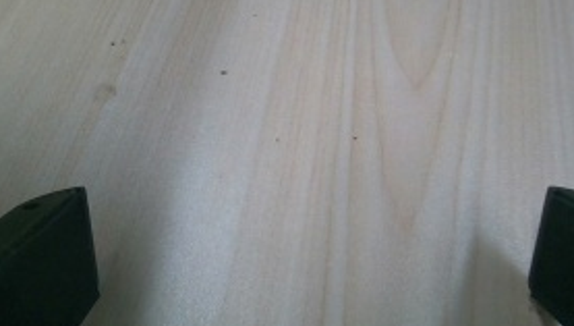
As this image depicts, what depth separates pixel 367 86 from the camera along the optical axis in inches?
4.86

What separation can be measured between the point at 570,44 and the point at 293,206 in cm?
9.6

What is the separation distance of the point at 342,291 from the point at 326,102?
0.049 m

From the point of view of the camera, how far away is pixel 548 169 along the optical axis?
0.114 meters

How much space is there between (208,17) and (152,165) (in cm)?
5.0

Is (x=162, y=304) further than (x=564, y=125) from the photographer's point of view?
No

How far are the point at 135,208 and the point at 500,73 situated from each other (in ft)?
0.340

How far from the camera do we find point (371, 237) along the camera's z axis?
0.103 metres

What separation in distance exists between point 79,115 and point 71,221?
0.049 meters

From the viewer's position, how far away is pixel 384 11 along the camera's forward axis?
137mm

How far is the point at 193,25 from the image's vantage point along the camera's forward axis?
131mm

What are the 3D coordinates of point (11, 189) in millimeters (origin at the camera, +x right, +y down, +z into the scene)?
(-66, 6, 104)

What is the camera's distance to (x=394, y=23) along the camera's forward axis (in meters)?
0.135

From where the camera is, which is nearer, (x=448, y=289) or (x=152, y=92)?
(x=448, y=289)

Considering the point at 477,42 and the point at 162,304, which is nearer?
the point at 162,304

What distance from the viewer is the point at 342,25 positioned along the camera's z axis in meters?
0.133

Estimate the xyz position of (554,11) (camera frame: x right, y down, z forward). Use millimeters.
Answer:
(81, -46, 140)

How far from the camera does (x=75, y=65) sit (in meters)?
0.123

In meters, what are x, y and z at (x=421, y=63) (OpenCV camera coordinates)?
(0.037, -0.028, 0.128)

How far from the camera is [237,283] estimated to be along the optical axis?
0.317ft

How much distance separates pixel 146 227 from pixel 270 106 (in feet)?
0.144
